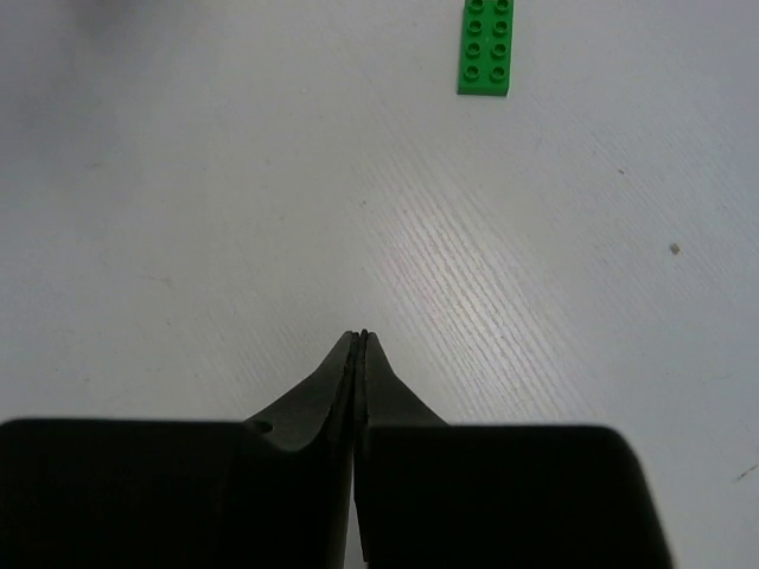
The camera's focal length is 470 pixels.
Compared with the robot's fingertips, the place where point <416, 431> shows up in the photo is lower.
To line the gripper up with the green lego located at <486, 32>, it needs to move 7.3 cm to the right.
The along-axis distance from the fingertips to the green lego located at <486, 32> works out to 23.4 cm.
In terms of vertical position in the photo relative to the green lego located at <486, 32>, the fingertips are further down.
